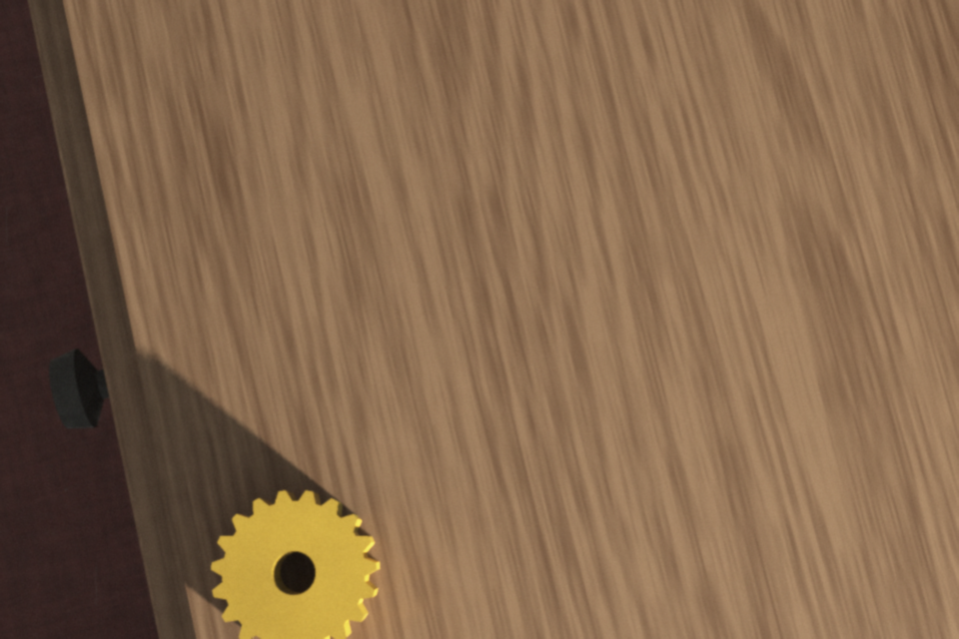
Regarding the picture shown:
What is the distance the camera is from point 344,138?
1.497 ft

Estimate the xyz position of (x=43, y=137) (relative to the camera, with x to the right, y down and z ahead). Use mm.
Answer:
(-213, -89, 740)

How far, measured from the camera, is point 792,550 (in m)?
0.44

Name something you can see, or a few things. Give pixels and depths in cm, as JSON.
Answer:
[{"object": "gear", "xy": [267, 554], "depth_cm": 41.7}]

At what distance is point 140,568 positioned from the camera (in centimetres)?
71.1

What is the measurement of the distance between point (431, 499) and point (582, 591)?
5.1 centimetres

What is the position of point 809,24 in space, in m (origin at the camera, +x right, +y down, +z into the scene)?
(0.101, -0.091, 0.465)

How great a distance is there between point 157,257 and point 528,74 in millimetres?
125

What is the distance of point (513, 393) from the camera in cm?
44.6

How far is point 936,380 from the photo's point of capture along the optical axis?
0.45 metres

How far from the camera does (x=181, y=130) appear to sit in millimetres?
455

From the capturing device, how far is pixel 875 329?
0.45 metres

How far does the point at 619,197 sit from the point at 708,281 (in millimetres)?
37

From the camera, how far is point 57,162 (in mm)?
739

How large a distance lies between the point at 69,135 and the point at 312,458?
125 millimetres
